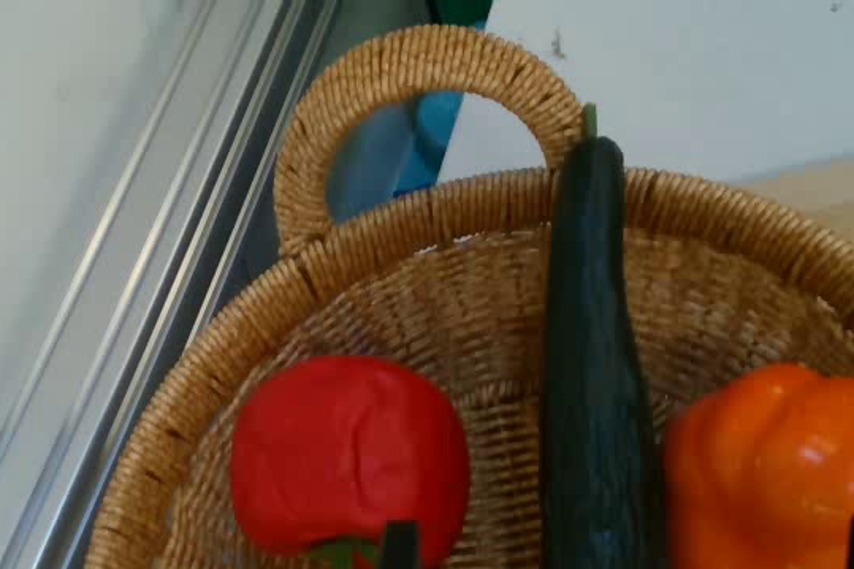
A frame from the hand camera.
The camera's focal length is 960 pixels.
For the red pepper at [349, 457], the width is 74 millimeters.
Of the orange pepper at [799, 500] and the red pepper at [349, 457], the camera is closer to the orange pepper.
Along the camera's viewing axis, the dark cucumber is 264 millimeters out.
